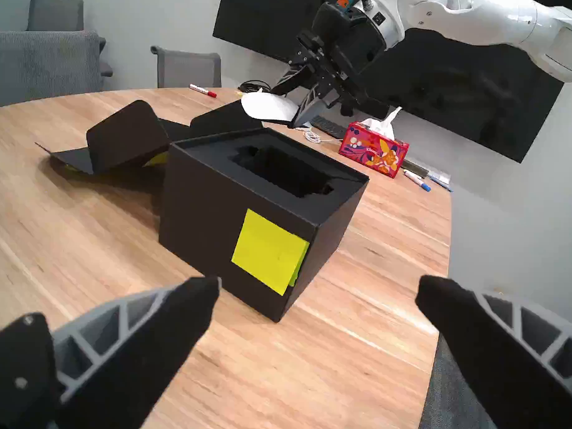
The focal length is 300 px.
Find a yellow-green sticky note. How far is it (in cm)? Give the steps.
Location: (269, 256)
Endpoints: (238, 237), (298, 270)
Apparent span = √((298 - 238)² + (270 - 237)²) = 68 px
Physical span ≈ 8.3 cm
Distance = focal length × physical span / apparent span = 300 × 8.3 / 68 = 36.6 cm
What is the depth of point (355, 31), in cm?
37.0
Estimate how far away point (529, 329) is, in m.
0.068
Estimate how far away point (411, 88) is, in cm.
131.3
